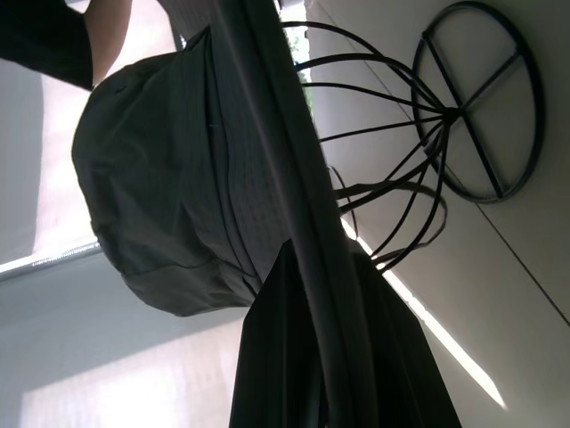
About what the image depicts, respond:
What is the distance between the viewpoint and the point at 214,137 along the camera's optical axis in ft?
0.423

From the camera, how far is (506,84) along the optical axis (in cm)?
19.1

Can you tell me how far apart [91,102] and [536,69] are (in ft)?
0.736

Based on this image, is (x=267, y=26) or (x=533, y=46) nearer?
(x=267, y=26)

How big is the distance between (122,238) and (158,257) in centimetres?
2.0

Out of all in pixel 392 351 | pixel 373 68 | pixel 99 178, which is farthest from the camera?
pixel 373 68

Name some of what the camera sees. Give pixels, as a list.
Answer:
- hat stand (428,168)

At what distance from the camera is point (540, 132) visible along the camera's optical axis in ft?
0.582

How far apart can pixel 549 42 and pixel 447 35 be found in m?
0.080

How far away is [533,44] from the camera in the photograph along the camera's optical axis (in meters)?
0.168

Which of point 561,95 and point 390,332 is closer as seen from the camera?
point 390,332

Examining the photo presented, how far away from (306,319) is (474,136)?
0.701 ft

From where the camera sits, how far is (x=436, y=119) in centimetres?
25.5

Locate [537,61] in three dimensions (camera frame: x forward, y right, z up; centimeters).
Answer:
(16.8, 12.2, 7.4)

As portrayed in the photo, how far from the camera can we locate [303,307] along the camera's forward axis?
69 mm

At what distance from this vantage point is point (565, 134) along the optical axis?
6.47 inches

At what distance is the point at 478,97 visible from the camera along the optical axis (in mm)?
216

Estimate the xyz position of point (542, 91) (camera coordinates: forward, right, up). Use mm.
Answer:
(170, 126, 61)
